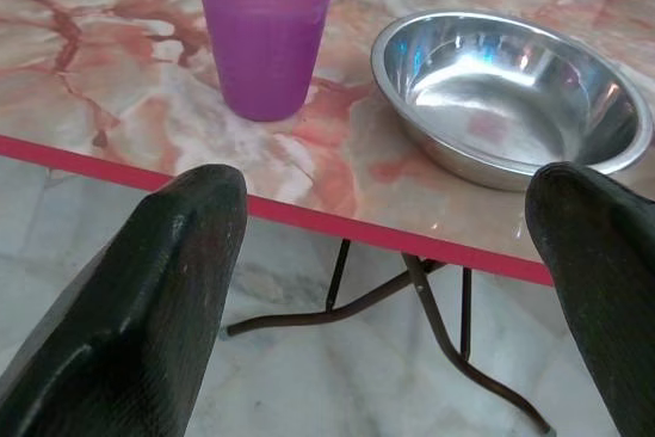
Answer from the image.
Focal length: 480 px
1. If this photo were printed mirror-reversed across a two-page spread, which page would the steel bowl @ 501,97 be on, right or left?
Left
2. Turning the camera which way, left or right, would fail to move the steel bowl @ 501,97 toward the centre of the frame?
Left
